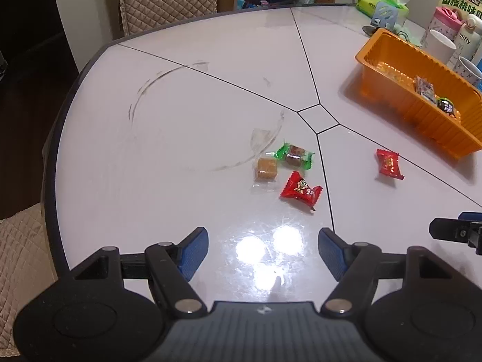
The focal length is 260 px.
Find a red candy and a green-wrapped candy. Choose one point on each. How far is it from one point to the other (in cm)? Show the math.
Red candy: at (301, 189), depth: about 26.8 cm
Green-wrapped candy: at (293, 155), depth: about 29.2 cm
Gap in the image plane: about 3.7 cm
Depth gap = 29.2 - 26.8 = 2.4 cm
Total distance = sqrt(gap in the image plane^2 + depth gap^2) = sqrt(3.7^2 + 2.4^2) = 4.4 cm
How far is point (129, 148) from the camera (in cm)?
29.1
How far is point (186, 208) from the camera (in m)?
0.260
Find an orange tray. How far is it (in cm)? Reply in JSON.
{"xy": [390, 44], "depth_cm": 44.9}
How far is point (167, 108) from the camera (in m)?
0.334
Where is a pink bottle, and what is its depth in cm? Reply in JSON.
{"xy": [445, 21], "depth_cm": 48.7}
